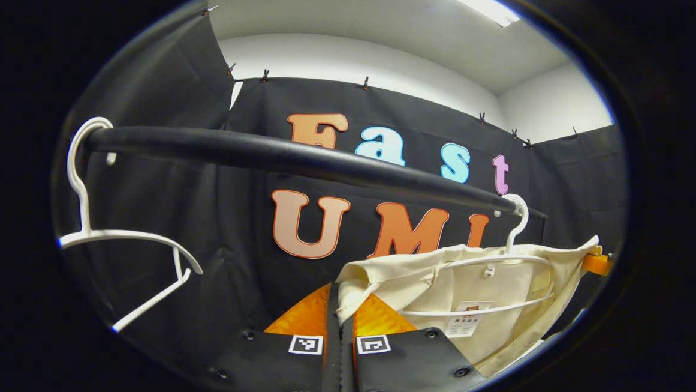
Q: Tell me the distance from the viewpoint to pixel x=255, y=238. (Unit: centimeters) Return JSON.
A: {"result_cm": 76.9}
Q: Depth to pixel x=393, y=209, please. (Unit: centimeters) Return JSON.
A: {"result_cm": 75.2}
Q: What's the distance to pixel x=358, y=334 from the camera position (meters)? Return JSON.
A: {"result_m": 0.072}
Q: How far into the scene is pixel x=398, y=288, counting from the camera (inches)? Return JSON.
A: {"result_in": 5.8}
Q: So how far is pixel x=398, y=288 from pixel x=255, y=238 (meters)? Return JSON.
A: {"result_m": 0.784}
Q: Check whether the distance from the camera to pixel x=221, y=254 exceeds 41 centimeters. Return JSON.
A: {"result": true}
